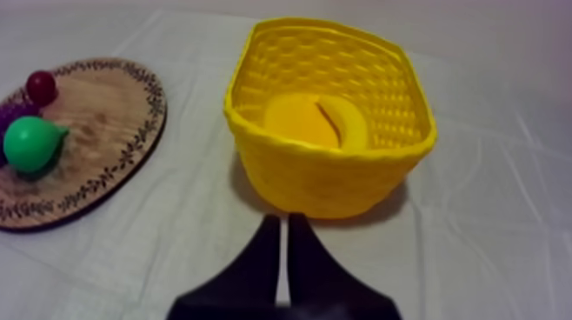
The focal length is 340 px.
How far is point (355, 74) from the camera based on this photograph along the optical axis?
0.41 metres

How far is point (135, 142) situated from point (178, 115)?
70 mm

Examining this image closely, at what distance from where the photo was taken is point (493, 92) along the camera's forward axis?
20.85 inches

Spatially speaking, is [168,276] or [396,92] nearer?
[168,276]

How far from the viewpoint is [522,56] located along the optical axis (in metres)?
0.53

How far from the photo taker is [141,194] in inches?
12.16

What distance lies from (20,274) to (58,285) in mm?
48

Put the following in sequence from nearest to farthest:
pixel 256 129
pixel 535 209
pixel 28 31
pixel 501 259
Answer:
pixel 256 129 < pixel 501 259 < pixel 535 209 < pixel 28 31

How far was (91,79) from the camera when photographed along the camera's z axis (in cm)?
42.0

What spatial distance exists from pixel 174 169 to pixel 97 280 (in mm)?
139

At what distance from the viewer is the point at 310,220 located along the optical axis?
31.2cm

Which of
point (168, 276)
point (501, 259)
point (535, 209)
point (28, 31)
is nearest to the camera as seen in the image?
point (168, 276)

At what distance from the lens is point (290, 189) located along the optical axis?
266 millimetres

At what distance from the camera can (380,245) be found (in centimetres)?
29.9

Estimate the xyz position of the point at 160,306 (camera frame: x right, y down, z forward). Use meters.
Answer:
(-0.100, 0.116, 0.237)

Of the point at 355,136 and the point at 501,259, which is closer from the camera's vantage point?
the point at 501,259

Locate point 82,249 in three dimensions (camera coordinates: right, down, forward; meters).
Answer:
(-0.185, 0.080, 0.259)

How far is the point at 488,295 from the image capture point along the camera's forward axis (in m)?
0.27

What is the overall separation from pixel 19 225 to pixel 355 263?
1.075 feet

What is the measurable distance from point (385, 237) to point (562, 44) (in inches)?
23.21

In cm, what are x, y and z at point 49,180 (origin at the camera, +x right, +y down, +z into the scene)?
(-25.8, 2.2, 30.2)

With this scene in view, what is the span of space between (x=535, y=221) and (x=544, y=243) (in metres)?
0.03

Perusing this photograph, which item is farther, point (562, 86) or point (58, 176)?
point (562, 86)
